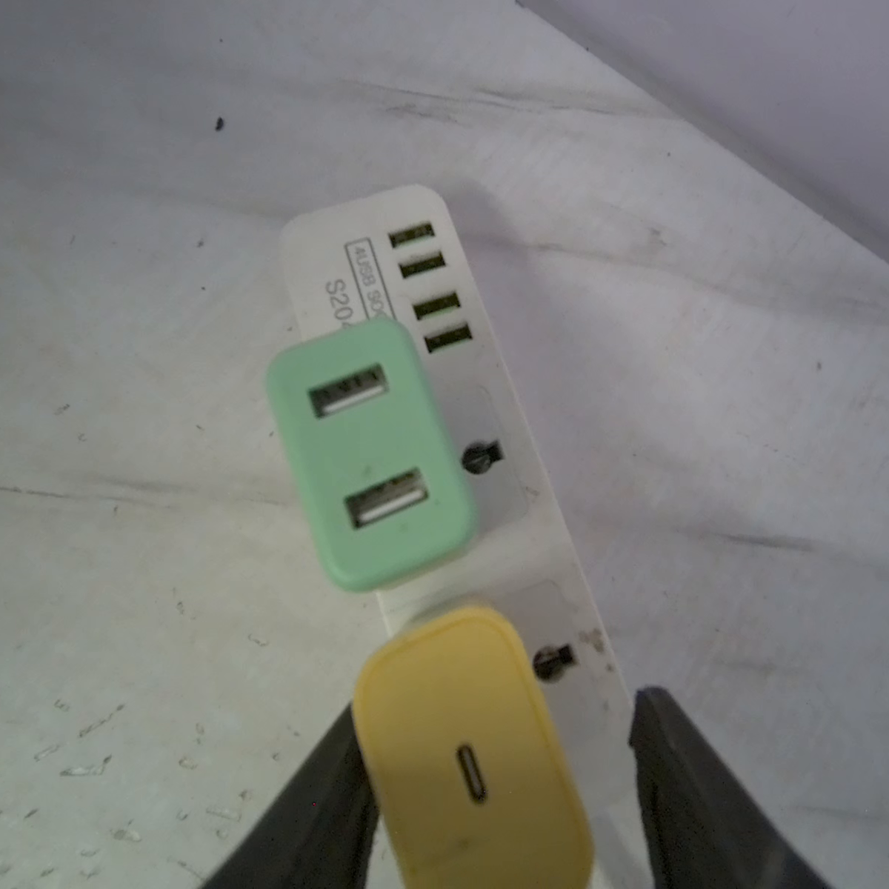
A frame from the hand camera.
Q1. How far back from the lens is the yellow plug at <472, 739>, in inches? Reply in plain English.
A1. It's about 3.0 inches away.

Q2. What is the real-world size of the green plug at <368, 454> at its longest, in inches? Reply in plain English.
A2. I make the green plug at <368, 454> about 1.6 inches.

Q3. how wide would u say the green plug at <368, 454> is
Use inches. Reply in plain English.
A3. Maybe 1.0 inches.

